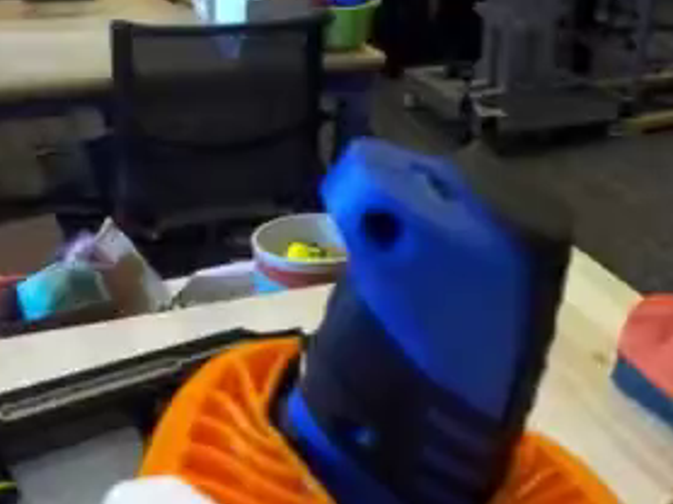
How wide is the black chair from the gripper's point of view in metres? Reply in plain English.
roughly 0.46 m
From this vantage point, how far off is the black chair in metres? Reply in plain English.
Around 1.92 m.
